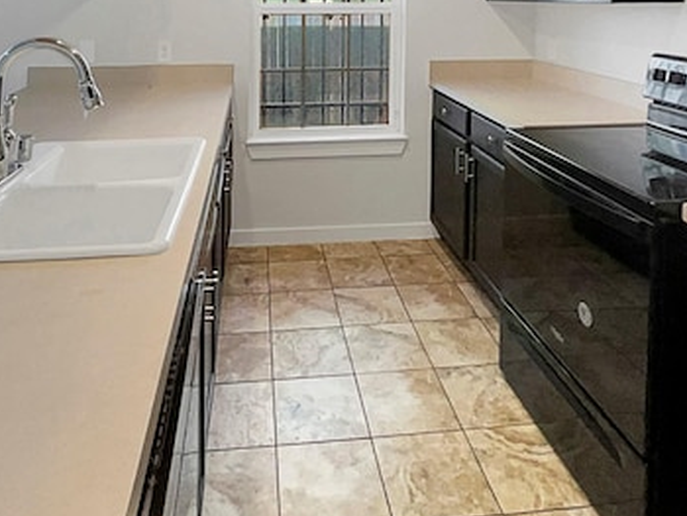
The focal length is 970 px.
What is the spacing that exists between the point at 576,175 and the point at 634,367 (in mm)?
588

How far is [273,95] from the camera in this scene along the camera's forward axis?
5279 millimetres

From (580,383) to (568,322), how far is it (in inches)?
7.0

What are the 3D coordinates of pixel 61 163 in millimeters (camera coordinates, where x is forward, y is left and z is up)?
(2793, 787, 267)

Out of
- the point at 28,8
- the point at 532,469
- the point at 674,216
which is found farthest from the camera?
the point at 28,8

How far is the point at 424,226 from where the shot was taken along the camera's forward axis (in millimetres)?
5466

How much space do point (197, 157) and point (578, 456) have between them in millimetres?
1328

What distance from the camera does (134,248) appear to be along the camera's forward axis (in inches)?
66.2

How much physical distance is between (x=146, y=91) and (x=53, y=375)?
376 cm

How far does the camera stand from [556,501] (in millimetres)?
2598

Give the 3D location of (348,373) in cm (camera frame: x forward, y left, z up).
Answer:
(353, -2, -42)

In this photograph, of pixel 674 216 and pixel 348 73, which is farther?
pixel 348 73

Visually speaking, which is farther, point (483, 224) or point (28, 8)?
point (28, 8)

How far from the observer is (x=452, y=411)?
3190 millimetres

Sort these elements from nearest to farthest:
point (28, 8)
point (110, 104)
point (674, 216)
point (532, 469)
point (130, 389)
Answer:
point (130, 389), point (674, 216), point (532, 469), point (110, 104), point (28, 8)

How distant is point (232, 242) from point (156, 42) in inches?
44.3

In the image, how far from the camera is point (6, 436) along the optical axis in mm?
1006

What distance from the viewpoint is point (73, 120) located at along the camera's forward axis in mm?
3597

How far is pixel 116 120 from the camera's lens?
355 centimetres

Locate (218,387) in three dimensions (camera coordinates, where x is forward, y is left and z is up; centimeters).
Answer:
(343, 43, -45)

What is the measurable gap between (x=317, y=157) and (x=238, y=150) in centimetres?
42

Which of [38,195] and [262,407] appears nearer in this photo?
[38,195]

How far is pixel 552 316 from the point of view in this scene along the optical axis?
2.78 metres
